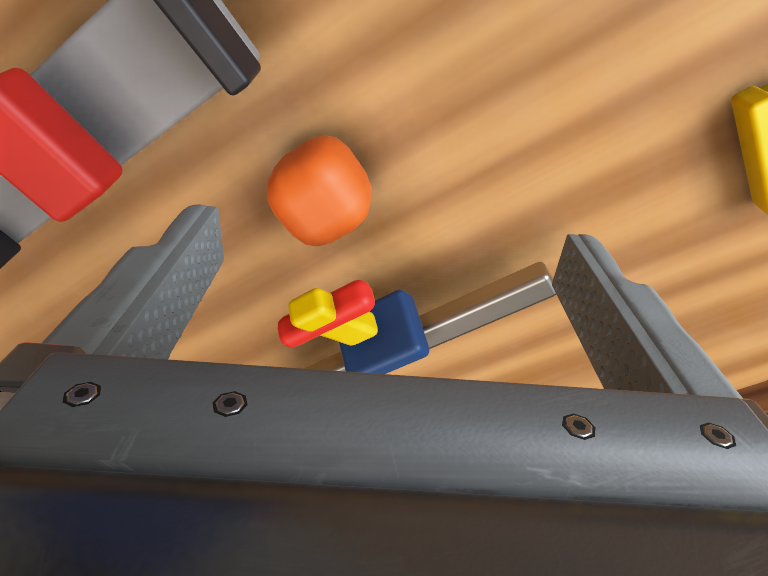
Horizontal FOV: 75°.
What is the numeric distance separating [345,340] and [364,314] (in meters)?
0.019

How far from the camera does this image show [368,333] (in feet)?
0.946

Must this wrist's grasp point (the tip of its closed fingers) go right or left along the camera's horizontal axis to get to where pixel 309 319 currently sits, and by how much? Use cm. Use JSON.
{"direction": "left", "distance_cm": 4.0}

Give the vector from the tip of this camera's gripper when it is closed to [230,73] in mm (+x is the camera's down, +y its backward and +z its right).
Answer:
(-77, -45, -67)

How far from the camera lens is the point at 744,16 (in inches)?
9.78

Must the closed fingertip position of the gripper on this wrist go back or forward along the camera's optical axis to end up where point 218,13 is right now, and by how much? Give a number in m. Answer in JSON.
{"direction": "forward", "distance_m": 0.050}

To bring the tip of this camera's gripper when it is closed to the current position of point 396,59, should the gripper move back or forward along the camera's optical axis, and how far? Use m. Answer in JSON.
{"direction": "forward", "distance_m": 0.101}

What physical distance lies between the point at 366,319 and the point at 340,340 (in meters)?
0.019

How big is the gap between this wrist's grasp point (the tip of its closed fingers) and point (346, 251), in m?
0.180

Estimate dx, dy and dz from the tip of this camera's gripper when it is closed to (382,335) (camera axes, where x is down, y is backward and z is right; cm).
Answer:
(4.3, -14.6, -0.4)

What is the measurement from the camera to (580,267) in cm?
14.6

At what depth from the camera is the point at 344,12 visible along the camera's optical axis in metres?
0.251

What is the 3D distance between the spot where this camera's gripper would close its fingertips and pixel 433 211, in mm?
163

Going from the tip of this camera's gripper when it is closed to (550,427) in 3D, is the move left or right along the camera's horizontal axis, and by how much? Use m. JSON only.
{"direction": "right", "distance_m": 0.021}

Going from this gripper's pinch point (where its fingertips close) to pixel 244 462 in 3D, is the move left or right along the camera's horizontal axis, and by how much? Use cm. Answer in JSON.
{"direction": "left", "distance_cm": 2.0}

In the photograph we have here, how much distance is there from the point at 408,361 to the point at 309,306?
0.279 feet

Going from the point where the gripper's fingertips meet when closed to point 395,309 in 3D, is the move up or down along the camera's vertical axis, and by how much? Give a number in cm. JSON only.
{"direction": "down", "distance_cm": 2.7}

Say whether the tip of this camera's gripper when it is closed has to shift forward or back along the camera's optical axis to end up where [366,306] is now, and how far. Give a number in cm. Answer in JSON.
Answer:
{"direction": "forward", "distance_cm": 9.1}

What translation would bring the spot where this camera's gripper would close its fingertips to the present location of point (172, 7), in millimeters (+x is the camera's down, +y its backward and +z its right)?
(-96, -30, -85)

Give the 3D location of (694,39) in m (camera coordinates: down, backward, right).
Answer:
(-0.128, -0.255, 0.160)
